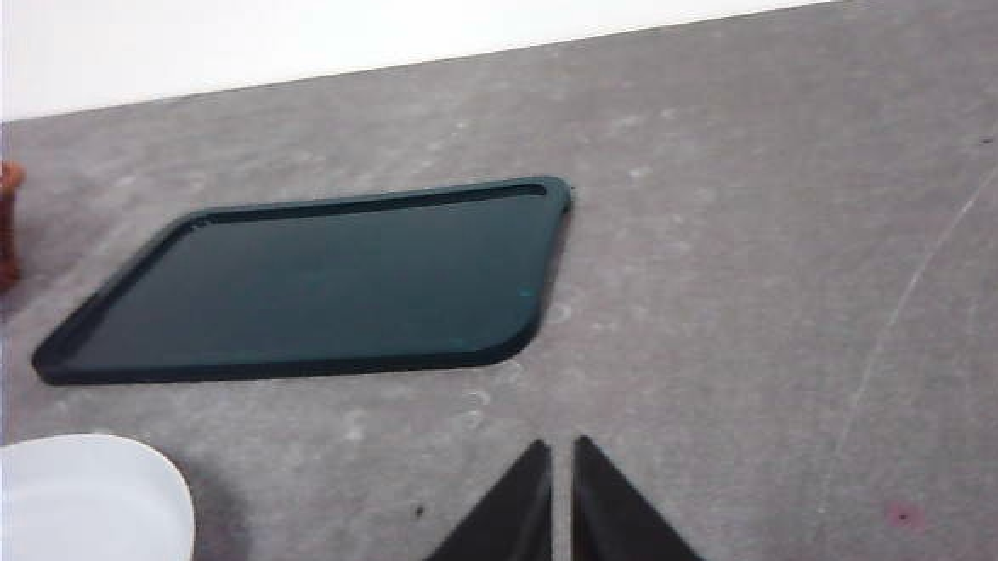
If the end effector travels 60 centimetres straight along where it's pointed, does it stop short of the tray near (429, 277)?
No.
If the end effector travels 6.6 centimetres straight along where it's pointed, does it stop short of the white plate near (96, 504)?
Yes.
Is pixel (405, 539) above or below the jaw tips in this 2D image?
In the 2D image, pixel (405, 539) is below the jaw tips.
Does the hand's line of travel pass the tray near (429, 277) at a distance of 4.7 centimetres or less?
No.
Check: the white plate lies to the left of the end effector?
Yes.
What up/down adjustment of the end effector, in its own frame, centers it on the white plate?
11.8 centimetres down relative to the gripper axis.
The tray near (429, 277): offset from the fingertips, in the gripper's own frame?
It's 6.7 centimetres left, 7.0 centimetres down and 26.6 centimetres forward.
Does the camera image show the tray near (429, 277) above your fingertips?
Yes.
